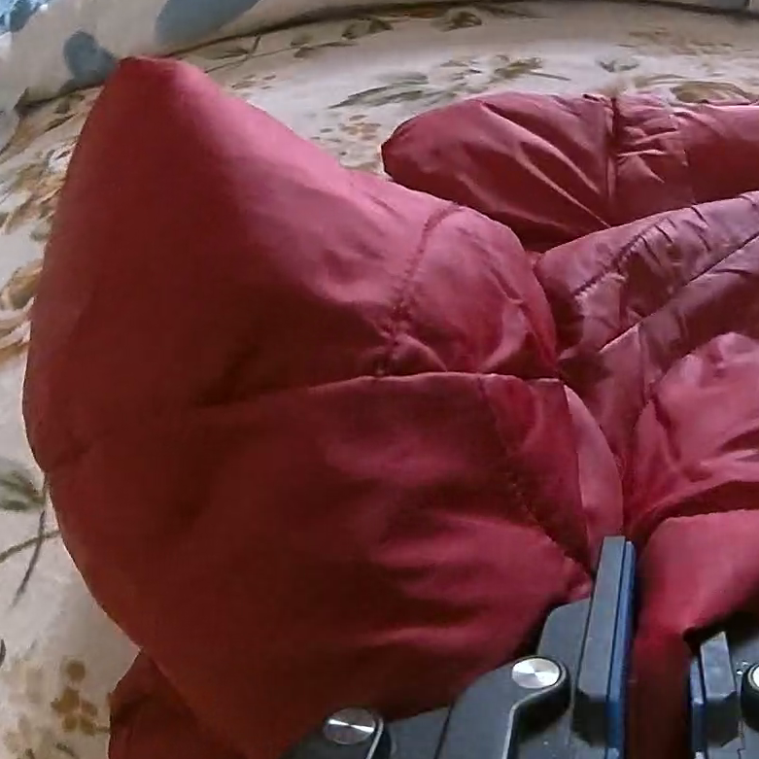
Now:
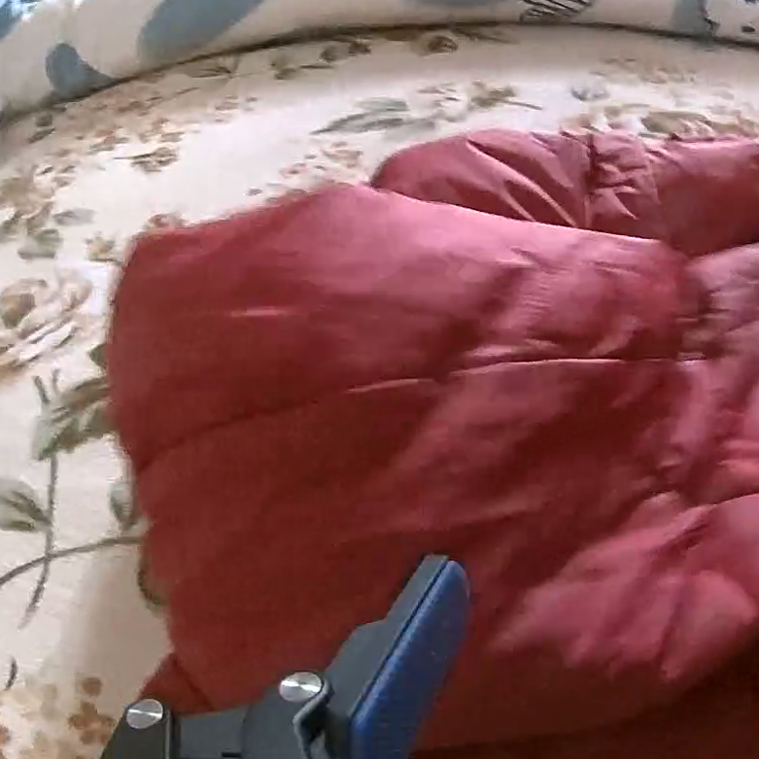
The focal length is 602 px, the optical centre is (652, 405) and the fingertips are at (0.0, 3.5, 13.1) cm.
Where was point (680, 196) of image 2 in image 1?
[710, 159]
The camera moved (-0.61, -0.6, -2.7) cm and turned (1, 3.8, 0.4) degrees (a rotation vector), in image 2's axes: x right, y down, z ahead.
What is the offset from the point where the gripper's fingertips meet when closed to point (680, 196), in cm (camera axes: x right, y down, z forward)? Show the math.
Same point in image 1: (710, 159)
Lens distortion: too large to triangulate
Depth ≈ 34.5 cm
Right of the camera ≈ 1.7 cm
Down from the camera ≈ -12.5 cm
From the fingertips = (right, down, depth) − fingertips = (1.7, -12.5, 34.5) − (0.0, 3.5, 13.1) = (1.7, -16.0, 21.4) cm
Is that point where the fingertips would close? no
